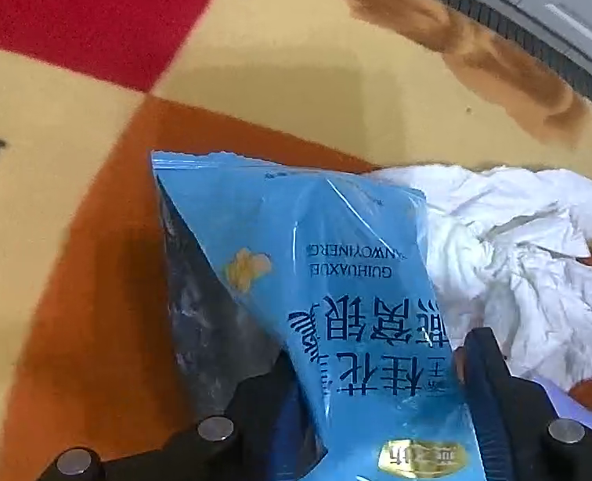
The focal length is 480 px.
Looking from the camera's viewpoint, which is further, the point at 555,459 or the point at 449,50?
the point at 449,50

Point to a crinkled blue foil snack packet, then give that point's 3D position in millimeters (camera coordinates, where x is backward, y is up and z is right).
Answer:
(353, 341), at (-110, -23, 13)

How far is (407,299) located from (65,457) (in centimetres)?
8.4

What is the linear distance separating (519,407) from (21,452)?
0.431 ft

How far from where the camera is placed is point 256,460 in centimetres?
7.7

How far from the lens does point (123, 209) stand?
0.499ft

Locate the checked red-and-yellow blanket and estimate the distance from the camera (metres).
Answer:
(5, 263), 0.134 metres

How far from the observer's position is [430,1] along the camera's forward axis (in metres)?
0.24

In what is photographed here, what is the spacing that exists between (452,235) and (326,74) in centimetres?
9.1

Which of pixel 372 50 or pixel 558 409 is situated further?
pixel 372 50

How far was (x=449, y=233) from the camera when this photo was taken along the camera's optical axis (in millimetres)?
157

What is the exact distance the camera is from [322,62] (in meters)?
0.20

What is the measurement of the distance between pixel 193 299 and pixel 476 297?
9.0 cm

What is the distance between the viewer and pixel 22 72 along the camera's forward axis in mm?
160

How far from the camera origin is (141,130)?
165 mm

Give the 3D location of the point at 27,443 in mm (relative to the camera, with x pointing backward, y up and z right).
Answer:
(-116, -58, -81)

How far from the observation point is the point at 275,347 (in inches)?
4.56

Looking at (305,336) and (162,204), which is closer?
(305,336)

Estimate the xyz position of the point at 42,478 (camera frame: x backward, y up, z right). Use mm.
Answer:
(-68, -41, -46)
